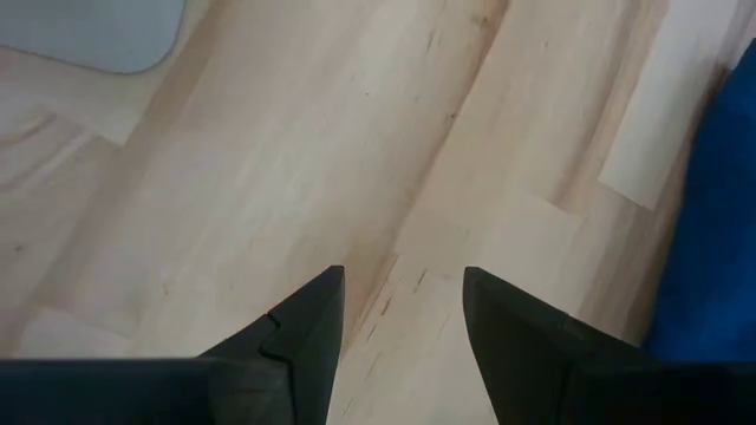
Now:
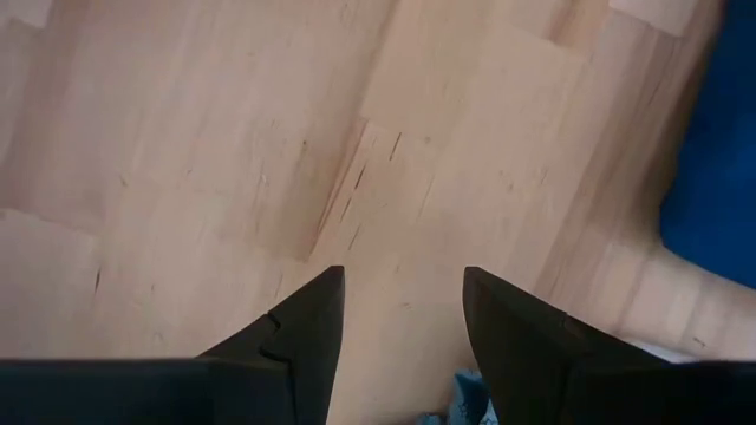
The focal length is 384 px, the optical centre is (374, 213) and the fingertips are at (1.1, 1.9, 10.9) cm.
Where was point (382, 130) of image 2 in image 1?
[410, 265]
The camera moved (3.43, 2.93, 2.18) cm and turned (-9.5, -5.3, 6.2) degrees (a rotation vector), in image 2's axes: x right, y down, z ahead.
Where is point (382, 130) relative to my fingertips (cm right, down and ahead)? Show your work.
Same point in image 1: (410, 265)
Lens distortion: small
With the camera's turn undone = (410, 265) rotated by (9.5, 5.3, -6.2) degrees = (448, 195)
Shift in x = 448 - 382 = 66 px
Pixels from centre = 448 - 374 = 74 px
Depth = (focal length · move right - pixels from centre · move ahead) / shift = (384 · 3.43 - 74 · 2.18) / 66 = (1317.12 - 161.32) / 66 = 1155.8 / 66 = 17.5 cm
Right of the camera = (x - centre x) · depth / focal length = (382 - 374) · 17.5 / 384 = 0.4 cm
Down from the camera = (y - centre y) · depth / focal length = (130 - 213) · 17.5 / 384 = -3.8 cm
Offset = (right, down, depth) - fingertips = (0.4, -3.8, 17.5) - (1.1, 1.9, 10.9) = (-0.7, -5.7, 6.6) cm
Between the fingers? no
